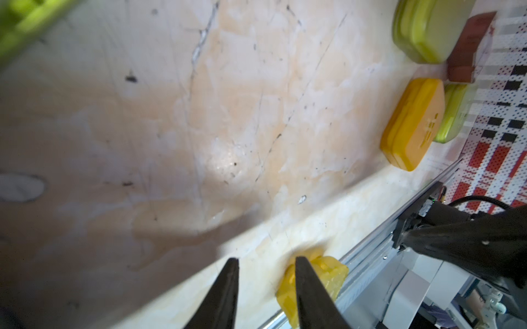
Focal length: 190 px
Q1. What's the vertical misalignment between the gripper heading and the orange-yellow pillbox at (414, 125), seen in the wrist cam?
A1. 4.3 centimeters up

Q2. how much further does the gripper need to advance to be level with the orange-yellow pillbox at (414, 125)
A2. 9.3 centimeters

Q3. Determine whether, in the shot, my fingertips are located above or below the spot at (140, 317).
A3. above

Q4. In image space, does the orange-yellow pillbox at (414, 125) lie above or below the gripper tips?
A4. above

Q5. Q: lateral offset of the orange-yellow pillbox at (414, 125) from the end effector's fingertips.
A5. 12.8 centimeters to the right

